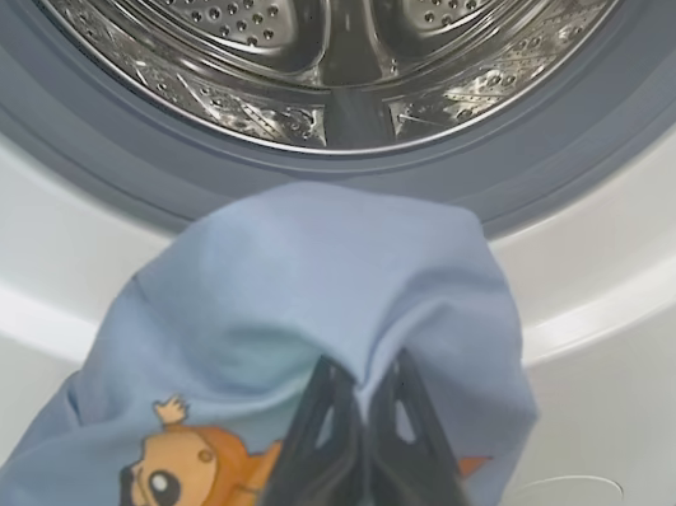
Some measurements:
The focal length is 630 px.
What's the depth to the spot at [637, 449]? 40.4 cm
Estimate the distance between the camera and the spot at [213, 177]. 27.7 cm
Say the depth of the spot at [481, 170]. 28.4 cm
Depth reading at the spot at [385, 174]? 30.4 cm
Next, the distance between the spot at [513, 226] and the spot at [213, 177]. 13.8 cm
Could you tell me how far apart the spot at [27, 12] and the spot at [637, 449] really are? 42.5 cm
